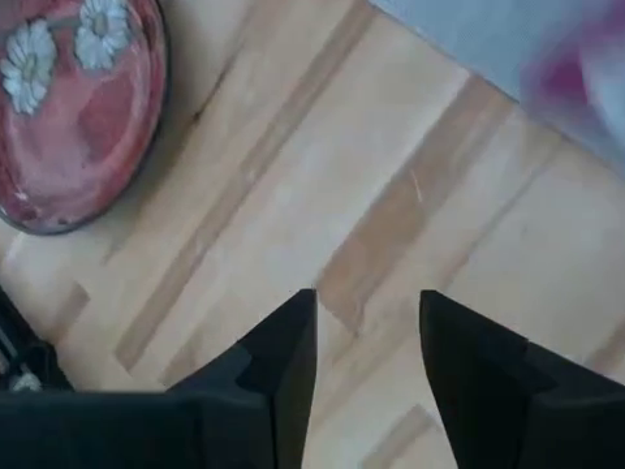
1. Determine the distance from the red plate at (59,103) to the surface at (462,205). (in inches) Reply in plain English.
About 12.5 in, straight-line.
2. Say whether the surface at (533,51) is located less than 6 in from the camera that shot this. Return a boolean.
False
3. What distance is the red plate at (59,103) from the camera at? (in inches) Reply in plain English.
Close to 13.4 in.
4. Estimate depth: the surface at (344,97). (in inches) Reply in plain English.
Somewhere near 10.0 in.
